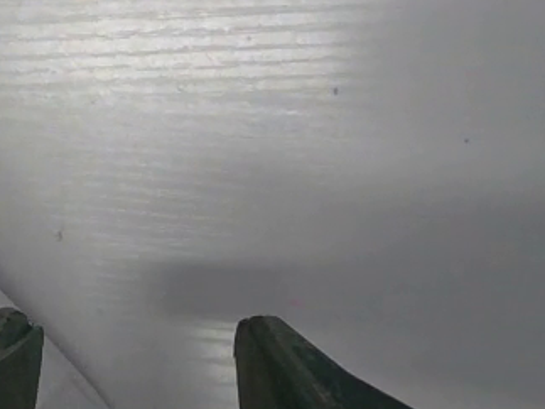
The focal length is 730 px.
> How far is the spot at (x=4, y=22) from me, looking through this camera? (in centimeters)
17.7 centimeters
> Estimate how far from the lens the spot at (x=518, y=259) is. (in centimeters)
17.0 centimeters
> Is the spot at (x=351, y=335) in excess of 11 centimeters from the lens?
Yes
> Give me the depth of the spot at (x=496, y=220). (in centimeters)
16.9 centimeters
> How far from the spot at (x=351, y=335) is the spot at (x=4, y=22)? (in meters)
0.115 meters
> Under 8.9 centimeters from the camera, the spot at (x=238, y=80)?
No
